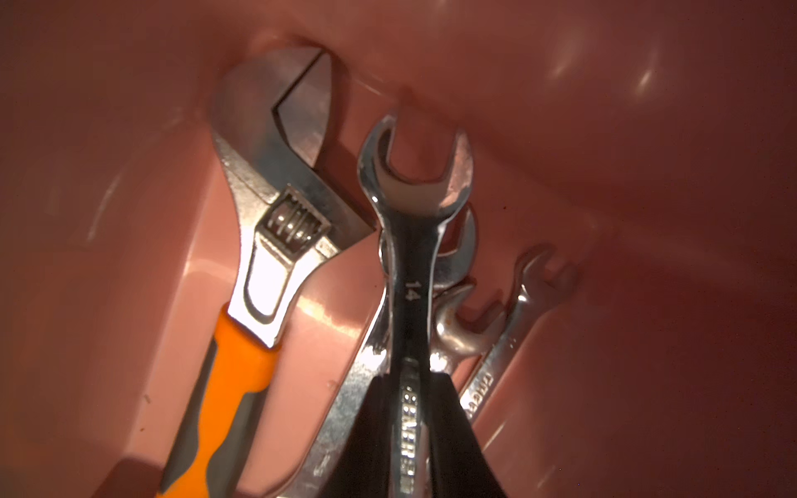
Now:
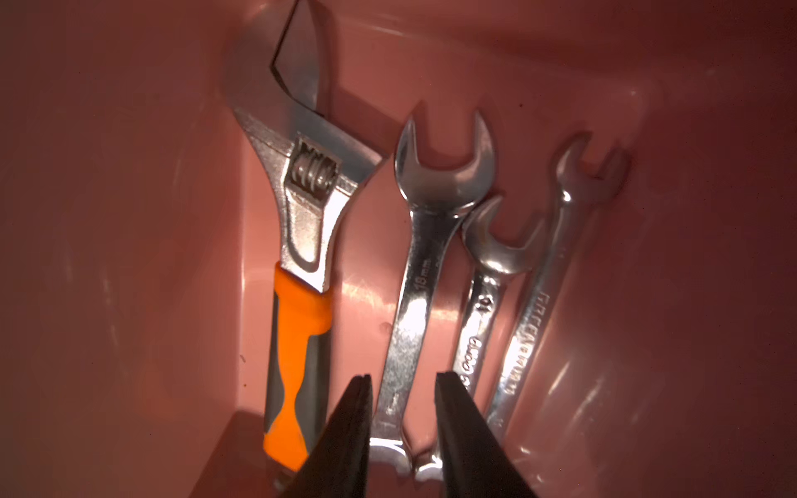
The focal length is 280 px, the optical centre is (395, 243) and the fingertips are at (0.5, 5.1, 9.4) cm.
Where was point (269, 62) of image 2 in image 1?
[273, 104]
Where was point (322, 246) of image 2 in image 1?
[283, 300]
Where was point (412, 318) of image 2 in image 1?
[363, 381]
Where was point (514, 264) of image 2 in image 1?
[470, 347]
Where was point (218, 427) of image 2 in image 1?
[96, 479]
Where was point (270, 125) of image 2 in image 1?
[256, 168]
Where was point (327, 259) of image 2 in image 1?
[285, 315]
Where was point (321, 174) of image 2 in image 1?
[301, 229]
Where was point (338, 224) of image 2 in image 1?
[306, 281]
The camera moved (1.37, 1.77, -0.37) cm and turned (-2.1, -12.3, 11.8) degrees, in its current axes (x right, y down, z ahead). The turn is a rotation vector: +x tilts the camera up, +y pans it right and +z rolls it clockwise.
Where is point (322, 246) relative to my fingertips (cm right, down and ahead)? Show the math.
Same point in image 1: (283, 300)
Lens distortion: small
Corrected for the turn = (283, 300) rotated by (2.1, 12.3, -11.8) degrees = (360, 301)
Disparity in y = 301 - 246 = 55 px
Pixels from centre = 301 - 243 = 58 px
Depth = (focal length * move down - pixels from centre * move ahead) / disparity = (280 * 1.77 - 58 * (-0.37)) / 55 = (495.6 - (-21.46)) / 55 = 517.06 / 55 = 9.4 cm
Right of the camera = (x - centre x) * depth / focal length = (322 - 395) * 9.4 / 280 = -2.5 cm
Down from the camera = (y - centre y) * depth / focal length = (246 - 243) * 9.4 / 280 = 0.1 cm
Offset = (right, down, depth) - fingertips = (-2.5, 0.1, 9.4) - (0.5, 5.1, 9.4) = (-3.0, -5.0, 0.0) cm
Between the fingers? no
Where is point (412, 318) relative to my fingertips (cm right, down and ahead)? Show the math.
Same point in image 1: (363, 381)
Lens distortion: small
Corrected for the turn = (363, 381) rotated by (2.1, 12.3, -11.8) degrees = (451, 367)
Disparity in y = 367 - 318 = 49 px
Pixels from centre = 367 - 243 = 124 px
Depth = (focal length * move down - pixels from centre * move ahead) / disparity = (280 * 1.77 - 124 * (-0.37)) / 49 = (495.6 - (-45.88)) / 49 = 541.48 / 49 = 11.1 cm
Right of the camera ~ 0.7 cm
Down from the camera ~ 2.8 cm
Offset = (right, down, depth) - fingertips = (0.7, 2.8, 11.1) - (0.5, 5.1, 9.4) = (0.2, -2.3, 1.7) cm
Between the fingers? no
